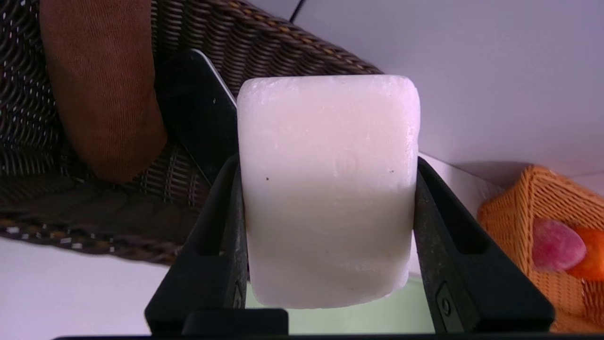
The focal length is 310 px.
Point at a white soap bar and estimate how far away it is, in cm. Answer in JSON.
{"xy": [330, 126], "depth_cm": 9.4}
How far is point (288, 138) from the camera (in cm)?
9.5
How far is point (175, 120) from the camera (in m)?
0.271
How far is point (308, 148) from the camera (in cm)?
9.5
